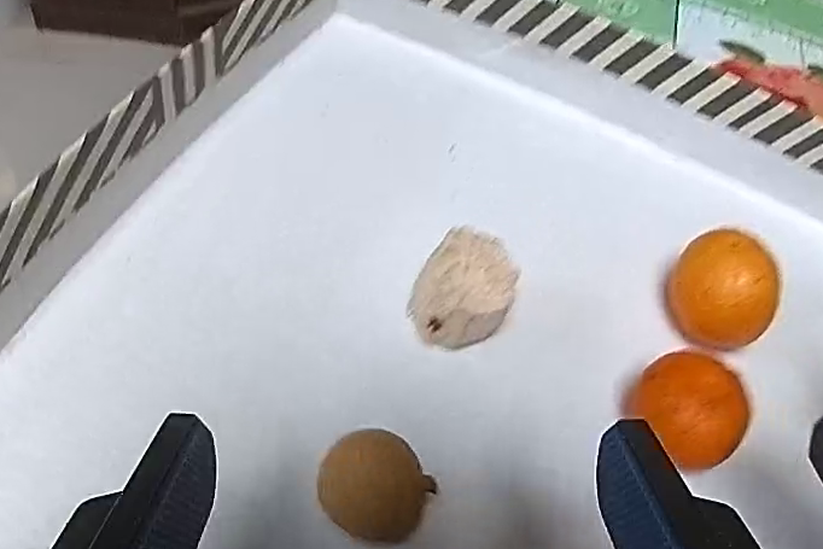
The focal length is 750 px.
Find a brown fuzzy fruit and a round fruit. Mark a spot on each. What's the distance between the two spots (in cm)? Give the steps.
Brown fuzzy fruit: at (375, 486), depth ≈ 15.5 cm
Round fruit: at (690, 399), depth ≈ 16.4 cm
Difference across the image ≈ 7.6 cm
Depth difference = 16.4 − 15.5 = 0.9 cm
Total distance = √(difference across the image² + depth difference²) = √(7.6² + 0.9²) = 7.7 cm
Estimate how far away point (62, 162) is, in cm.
17.0
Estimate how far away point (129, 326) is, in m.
0.186
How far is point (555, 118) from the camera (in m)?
0.260
